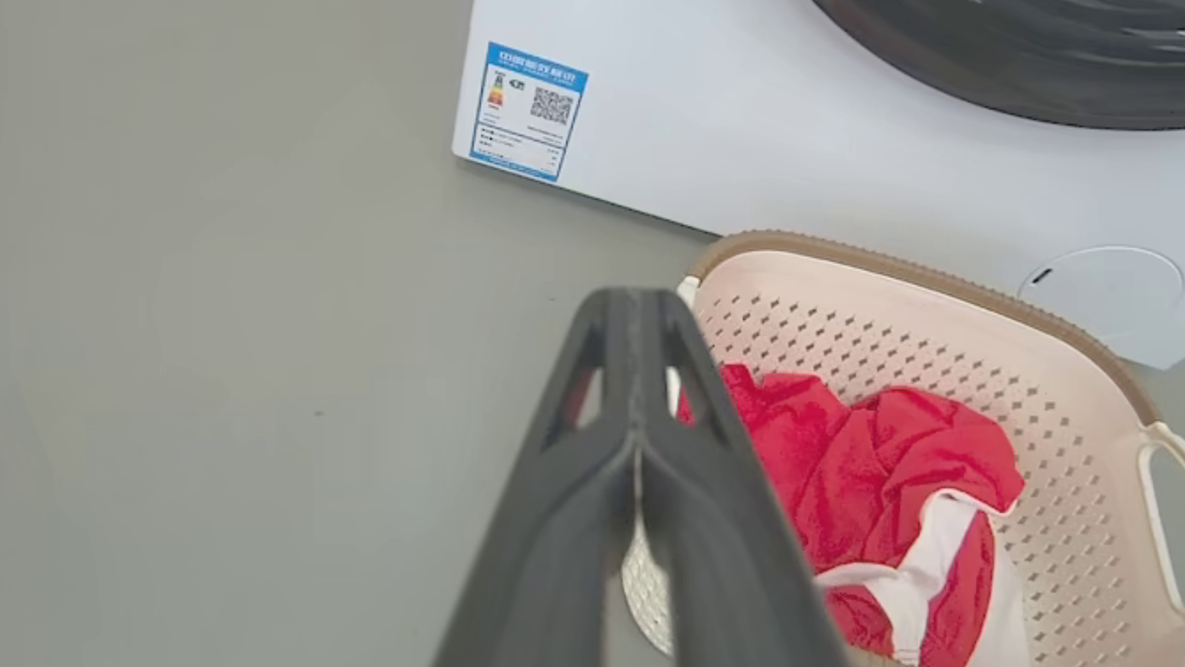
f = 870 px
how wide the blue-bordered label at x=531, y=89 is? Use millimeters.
Approx. 71 millimeters.
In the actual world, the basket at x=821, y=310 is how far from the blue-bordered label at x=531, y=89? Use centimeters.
Approx. 25.8 centimeters.
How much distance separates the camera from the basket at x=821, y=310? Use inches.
Approx. 22.4 inches.
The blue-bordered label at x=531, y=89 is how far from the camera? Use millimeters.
Approx. 626 millimeters.
